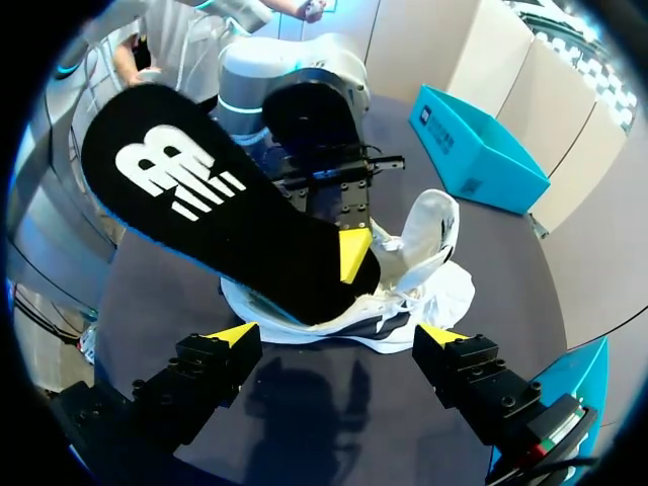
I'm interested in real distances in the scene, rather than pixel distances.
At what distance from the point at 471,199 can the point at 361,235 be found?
39.2 centimetres

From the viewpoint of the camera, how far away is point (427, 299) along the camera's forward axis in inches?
7.40

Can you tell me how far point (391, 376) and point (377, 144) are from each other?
1.529ft

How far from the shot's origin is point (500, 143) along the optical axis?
48.3 cm

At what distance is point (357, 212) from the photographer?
0.158 m

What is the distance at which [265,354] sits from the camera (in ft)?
0.689

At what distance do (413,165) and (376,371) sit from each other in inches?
16.33

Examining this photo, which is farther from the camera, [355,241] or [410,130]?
[410,130]

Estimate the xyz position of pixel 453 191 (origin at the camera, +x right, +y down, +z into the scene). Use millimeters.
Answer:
(243, -121, 392)

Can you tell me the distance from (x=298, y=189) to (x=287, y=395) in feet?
0.706

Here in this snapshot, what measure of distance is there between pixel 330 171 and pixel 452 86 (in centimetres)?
166.4

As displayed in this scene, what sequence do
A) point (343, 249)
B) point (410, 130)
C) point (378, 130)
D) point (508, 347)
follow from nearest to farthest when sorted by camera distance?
point (343, 249) < point (508, 347) < point (378, 130) < point (410, 130)

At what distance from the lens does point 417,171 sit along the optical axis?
42.3 cm

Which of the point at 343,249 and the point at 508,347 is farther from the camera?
the point at 508,347

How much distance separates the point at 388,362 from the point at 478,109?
796 mm

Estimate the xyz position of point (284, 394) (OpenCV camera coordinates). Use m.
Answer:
(-0.059, 0.159, 0.190)

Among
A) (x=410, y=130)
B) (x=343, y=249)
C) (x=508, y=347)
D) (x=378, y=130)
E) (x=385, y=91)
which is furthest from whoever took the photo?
(x=385, y=91)

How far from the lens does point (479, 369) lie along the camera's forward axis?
5.5 cm

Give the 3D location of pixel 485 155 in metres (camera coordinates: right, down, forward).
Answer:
(0.274, -0.174, 0.298)

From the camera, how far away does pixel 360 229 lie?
151 mm

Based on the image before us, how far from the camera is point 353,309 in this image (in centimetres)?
15.3

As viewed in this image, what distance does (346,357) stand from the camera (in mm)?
222

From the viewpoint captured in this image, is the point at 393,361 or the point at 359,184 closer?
the point at 359,184
